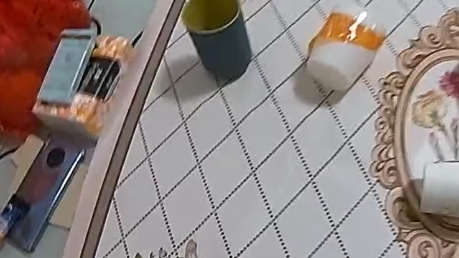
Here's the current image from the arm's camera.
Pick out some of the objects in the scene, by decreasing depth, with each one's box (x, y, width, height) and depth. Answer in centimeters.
1. smartphone: [7, 136, 78, 116], 52.5 cm
2. smartphone: [37, 29, 59, 76], 52.2 cm
3. orange and white cup: [306, 9, 80, 82], 48.2 cm

